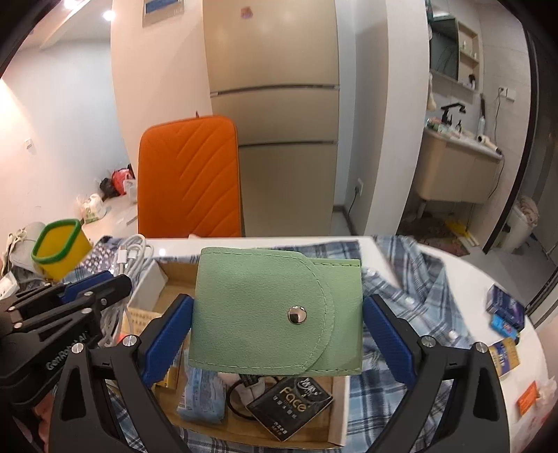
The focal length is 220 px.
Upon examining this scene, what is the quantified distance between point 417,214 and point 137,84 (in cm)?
235.4

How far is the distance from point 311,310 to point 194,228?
1.732 feet

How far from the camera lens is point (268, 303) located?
4.18 inches

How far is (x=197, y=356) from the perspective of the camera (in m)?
0.091

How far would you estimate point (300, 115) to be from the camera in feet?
2.457

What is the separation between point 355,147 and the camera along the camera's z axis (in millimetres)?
1239

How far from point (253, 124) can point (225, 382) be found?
844 mm

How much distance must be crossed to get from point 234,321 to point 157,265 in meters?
0.205

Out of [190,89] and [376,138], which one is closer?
[376,138]

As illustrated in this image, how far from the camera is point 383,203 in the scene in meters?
1.088

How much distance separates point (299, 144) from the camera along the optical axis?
32.54 inches

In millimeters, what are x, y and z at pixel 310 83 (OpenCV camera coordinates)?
(122, -577, 661)

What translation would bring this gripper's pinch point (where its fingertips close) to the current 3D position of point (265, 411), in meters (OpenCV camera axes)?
(-0.012, 0.112, 0.006)

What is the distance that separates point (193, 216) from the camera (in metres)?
0.548

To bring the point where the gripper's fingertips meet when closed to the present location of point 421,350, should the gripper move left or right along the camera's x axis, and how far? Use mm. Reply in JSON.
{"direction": "right", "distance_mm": 53}

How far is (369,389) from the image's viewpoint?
6.27 inches

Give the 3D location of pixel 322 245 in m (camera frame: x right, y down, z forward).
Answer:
(0.068, 0.017, 0.328)

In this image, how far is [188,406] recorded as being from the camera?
130 millimetres

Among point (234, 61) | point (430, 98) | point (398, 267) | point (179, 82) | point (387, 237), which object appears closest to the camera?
point (398, 267)

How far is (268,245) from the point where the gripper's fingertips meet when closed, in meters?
0.208

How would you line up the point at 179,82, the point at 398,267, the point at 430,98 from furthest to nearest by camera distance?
the point at 179,82 > the point at 430,98 > the point at 398,267

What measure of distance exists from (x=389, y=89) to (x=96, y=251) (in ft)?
3.744

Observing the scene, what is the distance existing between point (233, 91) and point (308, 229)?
759mm

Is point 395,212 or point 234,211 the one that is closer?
point 234,211

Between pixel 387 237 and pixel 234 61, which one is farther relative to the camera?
pixel 234 61

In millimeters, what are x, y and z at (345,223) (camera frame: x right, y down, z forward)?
(493, -86, 1545)

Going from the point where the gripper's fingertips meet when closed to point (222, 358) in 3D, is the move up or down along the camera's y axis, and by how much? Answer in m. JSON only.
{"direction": "down", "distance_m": 0.025}
